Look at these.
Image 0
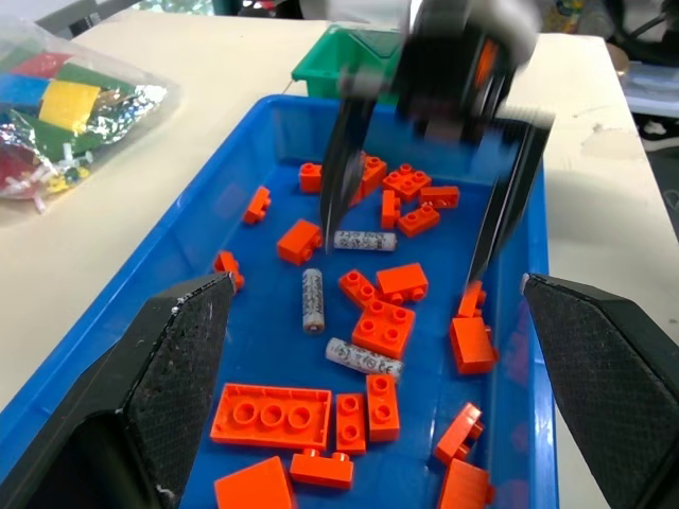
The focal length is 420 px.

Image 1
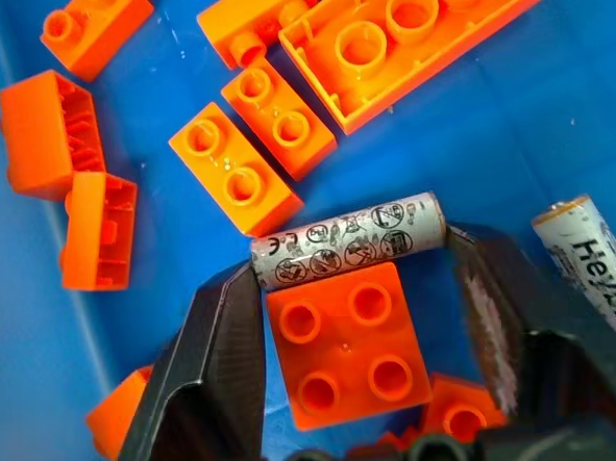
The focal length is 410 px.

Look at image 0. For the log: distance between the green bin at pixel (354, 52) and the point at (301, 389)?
0.37 m

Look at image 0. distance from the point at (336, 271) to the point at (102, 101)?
0.32 m

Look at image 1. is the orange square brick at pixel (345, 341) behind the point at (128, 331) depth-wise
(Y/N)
N

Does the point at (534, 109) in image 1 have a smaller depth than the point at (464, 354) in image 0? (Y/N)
Y

